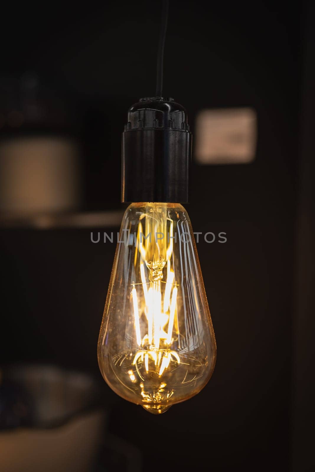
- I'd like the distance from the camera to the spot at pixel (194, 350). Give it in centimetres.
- 31.8 cm
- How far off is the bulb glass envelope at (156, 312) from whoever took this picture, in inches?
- 12.8 in
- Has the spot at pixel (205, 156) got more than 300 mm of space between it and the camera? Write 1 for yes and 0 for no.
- 1
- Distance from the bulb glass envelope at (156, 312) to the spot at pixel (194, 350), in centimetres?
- 2.9 cm
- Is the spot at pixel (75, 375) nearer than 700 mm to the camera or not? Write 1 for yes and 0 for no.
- 1
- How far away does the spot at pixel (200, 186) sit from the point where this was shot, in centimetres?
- 42.8 cm
